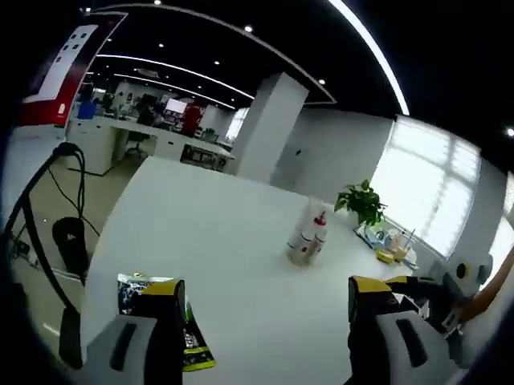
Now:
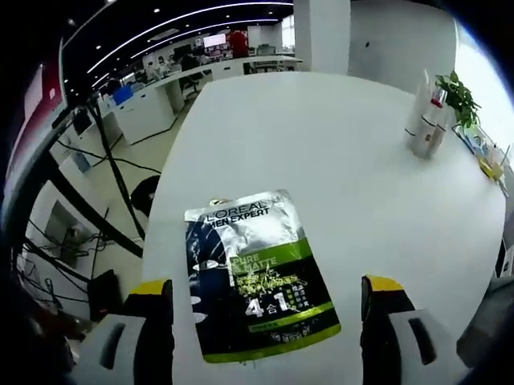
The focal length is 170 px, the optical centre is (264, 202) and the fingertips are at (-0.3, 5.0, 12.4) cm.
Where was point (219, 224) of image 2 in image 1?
[139, 289]
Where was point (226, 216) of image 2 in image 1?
[144, 285]
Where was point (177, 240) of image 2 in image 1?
[111, 292]
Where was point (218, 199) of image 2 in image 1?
[139, 273]
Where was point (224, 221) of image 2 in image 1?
[143, 288]
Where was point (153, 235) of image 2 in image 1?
[92, 283]
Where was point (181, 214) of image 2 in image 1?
[115, 274]
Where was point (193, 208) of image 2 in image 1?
[123, 273]
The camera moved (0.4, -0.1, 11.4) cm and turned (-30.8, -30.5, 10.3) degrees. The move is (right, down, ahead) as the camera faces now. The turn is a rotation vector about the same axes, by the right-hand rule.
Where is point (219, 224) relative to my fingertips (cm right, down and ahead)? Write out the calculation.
In image 1: (139, 289)
Lens distortion: too large to triangulate
Depth by eye ≈ 16.2 cm
Right of the camera ≈ -4.4 cm
Down from the camera ≈ 2.3 cm
From the fingertips = (right, down, depth) − fingertips = (-4.4, 2.3, 16.2) − (-0.3, 5.0, 12.4) = (-4.1, -2.7, 3.8) cm
Would the fingertips close on that exact spot? no
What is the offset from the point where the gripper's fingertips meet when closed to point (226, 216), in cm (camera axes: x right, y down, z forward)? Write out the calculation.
In image 1: (144, 285)
Lens distortion: too large to triangulate
Depth by eye ≈ 16.8 cm
Right of the camera = (x − centre x) × depth ÷ focal length = (226 − 264) × 16.8 ÷ 170 = -3.8 cm
Down from the camera = (y − centre y) × depth ÷ focal length = (216 − 202) × 16.8 ÷ 170 = 1.4 cm
From the fingertips = (right, down, depth) − fingertips = (-3.8, 1.4, 16.8) − (-0.3, 5.0, 12.4) = (-3.5, -3.6, 4.4) cm
Would the fingertips close on that exact spot? no
